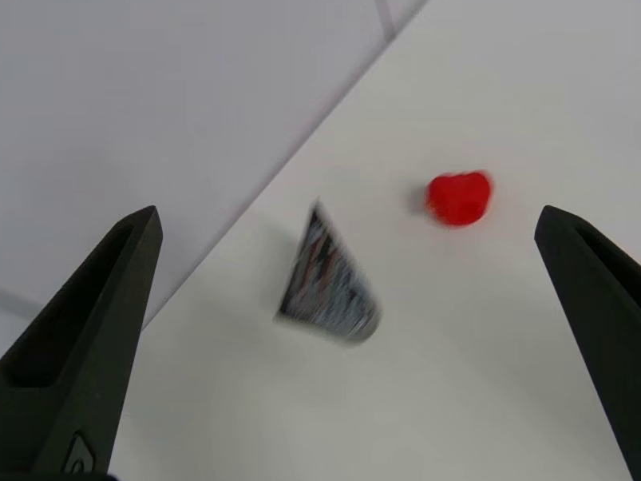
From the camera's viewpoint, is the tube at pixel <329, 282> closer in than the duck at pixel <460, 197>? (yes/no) yes
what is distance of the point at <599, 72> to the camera about 0.443 m
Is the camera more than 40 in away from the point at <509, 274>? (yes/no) no
